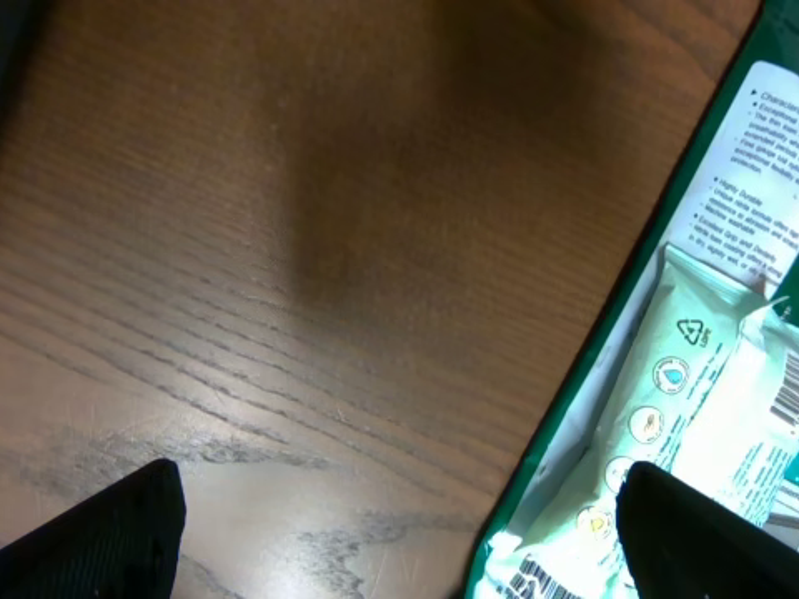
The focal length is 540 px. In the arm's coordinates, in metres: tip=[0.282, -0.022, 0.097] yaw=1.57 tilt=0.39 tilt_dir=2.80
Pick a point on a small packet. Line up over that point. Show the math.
Small packet: pixel (731, 376)
Where the gripper would land: (355, 361)
Error right in the picture: about 0.128 m
Error up in the picture: about 0.000 m
Picture right, in the arm's axes = (cos(yaw), sin(yaw)) = (cos(1.57), sin(1.57)) = (0.001, 1.000)
Picture up, in the arm's axes = (-sin(yaw), cos(yaw)) = (-1.000, 0.001)
Move = error right * picture right + error up * picture up = 0.128 * (0.001, 1.000) + 0.000 * (-1.000, 0.001) = (0.000, 0.128) m
New position = tip + move = (0.282, -0.022) + (0.000, 0.128) = (0.282, 0.106) m
Distance to move = sqrt(0.000^2 + 0.128^2) = 0.128 m
Already lined up (within 0.02 m)? 0.128 >= 0.02, so no
